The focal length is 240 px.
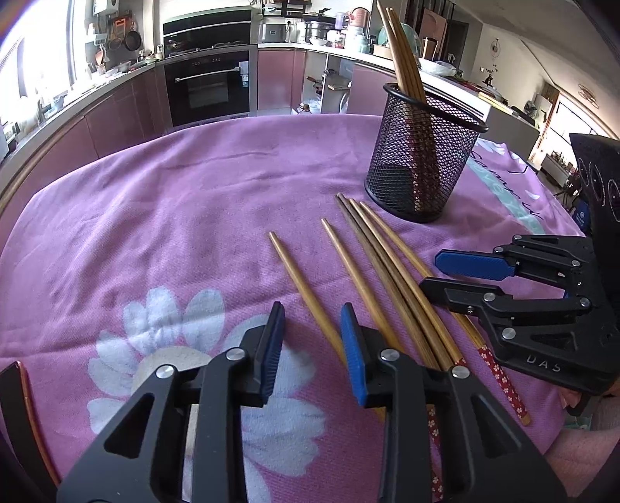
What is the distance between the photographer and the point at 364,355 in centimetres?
7.8

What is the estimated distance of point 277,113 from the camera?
81.78 inches

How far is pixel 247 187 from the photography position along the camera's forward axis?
0.191 m

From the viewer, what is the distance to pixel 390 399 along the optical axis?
62mm

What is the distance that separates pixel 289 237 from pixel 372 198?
85 mm

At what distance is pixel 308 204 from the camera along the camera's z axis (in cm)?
18.5

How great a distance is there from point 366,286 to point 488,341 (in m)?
0.097

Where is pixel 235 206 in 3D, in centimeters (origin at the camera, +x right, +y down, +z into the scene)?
(-5.9, -3.3, 17.6)

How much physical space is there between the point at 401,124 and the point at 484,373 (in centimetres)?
17.6

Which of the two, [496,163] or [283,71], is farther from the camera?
[283,71]

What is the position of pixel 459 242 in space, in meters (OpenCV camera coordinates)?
(0.125, -0.007, 0.175)

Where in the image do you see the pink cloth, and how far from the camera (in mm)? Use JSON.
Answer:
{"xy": [174, 217], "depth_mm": 163}

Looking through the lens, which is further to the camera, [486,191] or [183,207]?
[486,191]

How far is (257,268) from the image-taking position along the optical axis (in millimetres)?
144

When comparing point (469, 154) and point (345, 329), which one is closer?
point (345, 329)

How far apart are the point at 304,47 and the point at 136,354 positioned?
6.831 ft

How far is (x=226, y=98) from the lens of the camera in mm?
1756

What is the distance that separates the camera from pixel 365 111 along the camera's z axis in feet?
3.481
